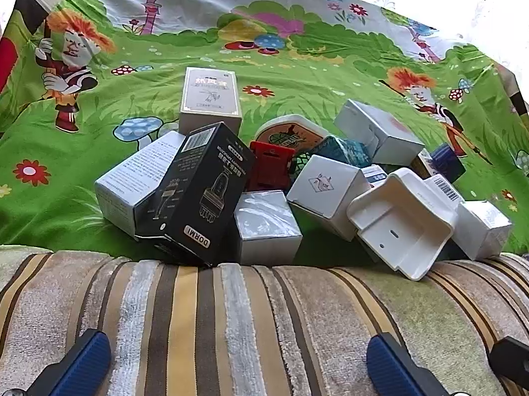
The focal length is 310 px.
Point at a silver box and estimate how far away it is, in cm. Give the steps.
Position in the image: (266, 228)
Endpoints: (234, 228), (299, 228)
Apparent span = 299 - 234 = 65 px
Physical span ≈ 4.2 cm
Distance from the camera = focal length × physical span / apparent span = 310 × 4.2 / 65 = 20.0 cm
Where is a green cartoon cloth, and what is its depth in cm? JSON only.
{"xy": [44, 138], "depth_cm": 24.0}
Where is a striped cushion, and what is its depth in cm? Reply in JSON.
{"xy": [234, 347], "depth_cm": 10.5}
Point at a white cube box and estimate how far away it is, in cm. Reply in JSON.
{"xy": [326, 193], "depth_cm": 18.8}
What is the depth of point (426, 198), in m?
0.187
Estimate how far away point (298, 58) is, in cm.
46.8
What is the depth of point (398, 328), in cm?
11.6
